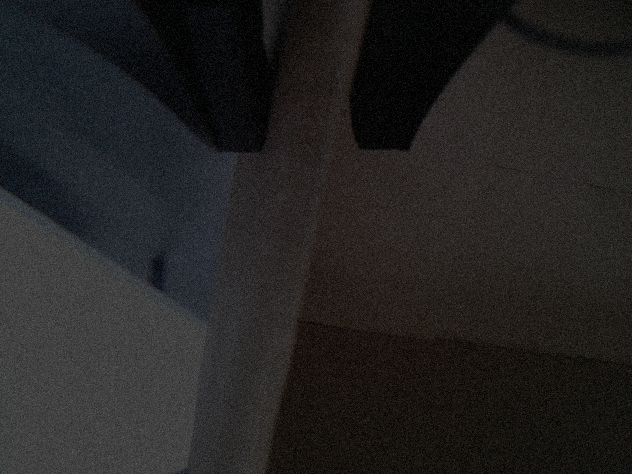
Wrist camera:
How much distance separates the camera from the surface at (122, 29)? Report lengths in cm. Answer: That's 6.6 cm.
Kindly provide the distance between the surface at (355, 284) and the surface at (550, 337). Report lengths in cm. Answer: Around 15.7 cm, point to point.
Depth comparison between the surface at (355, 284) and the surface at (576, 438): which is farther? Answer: The surface at (355, 284) is more distant.
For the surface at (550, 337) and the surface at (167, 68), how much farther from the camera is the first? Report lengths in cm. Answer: By about 29.2 cm.
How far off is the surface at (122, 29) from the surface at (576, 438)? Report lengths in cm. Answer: It comes to 26.1 cm.
